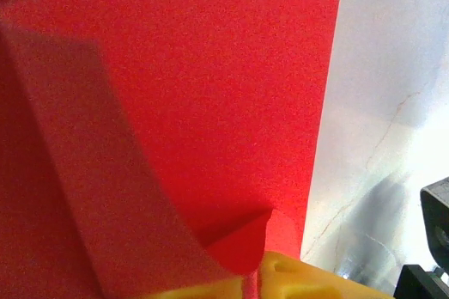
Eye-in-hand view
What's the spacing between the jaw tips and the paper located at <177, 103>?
5.5 cm

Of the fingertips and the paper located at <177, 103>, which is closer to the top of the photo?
the paper located at <177, 103>

